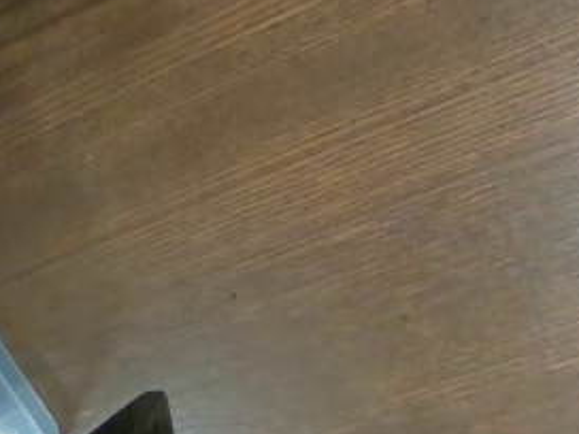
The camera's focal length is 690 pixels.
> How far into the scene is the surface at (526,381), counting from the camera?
From where the picture was taken, the surface at (526,381) is about 25.2 cm away.
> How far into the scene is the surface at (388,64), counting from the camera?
From where the picture was taken, the surface at (388,64) is about 22.1 cm away.
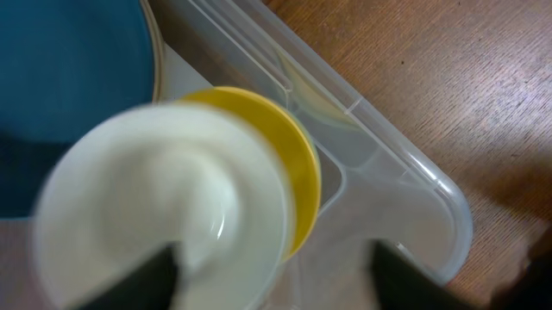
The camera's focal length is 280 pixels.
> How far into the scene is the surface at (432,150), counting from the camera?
From where the picture was taken, the surface at (432,150) is about 23.7 cm away.
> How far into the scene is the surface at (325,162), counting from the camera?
From where the picture was taken, the surface at (325,162) is about 24.1 cm away.
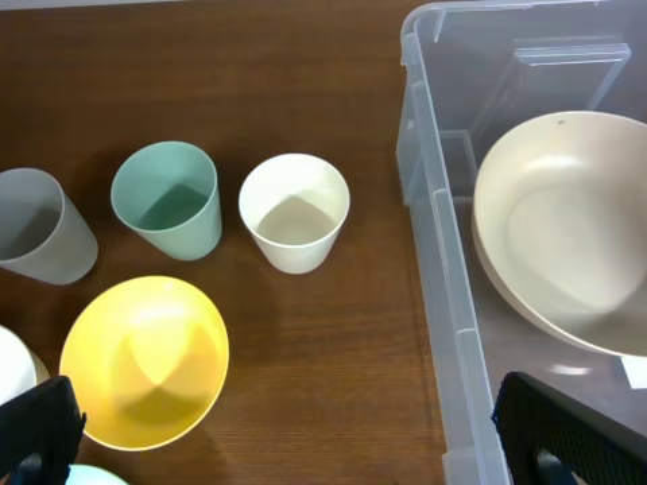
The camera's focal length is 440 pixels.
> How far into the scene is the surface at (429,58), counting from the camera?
From where the picture was taken, the surface at (429,58) is about 33.9 cm away.
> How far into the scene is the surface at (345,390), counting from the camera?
From where the picture was taken, the surface at (345,390) is about 33.9 cm away.
